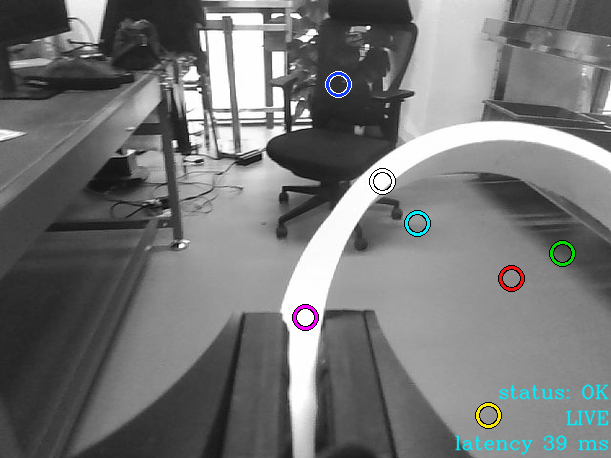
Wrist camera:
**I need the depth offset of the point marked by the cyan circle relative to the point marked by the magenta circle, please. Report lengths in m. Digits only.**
2.27

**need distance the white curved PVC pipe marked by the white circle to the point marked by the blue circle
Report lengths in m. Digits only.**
2.56

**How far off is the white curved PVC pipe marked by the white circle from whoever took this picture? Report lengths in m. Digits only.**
0.12

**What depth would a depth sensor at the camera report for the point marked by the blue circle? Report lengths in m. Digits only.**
2.58

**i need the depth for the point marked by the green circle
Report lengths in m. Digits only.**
2.07

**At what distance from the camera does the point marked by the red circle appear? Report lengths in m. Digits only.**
1.90

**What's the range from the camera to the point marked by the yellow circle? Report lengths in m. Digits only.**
1.31

